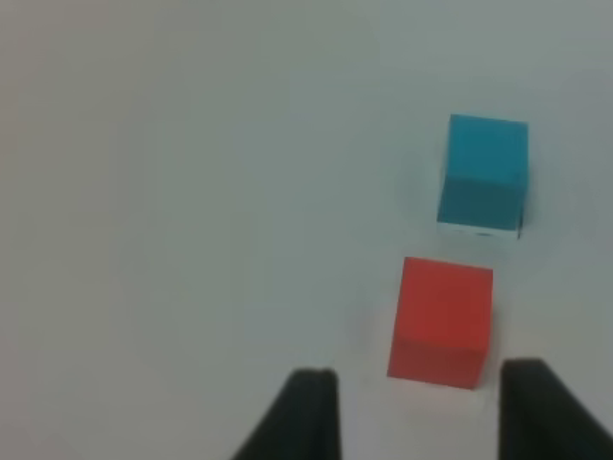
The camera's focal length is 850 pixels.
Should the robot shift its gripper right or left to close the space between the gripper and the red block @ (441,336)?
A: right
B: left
A
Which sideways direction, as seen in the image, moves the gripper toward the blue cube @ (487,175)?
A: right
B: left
A
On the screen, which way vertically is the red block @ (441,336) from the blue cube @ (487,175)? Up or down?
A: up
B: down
B
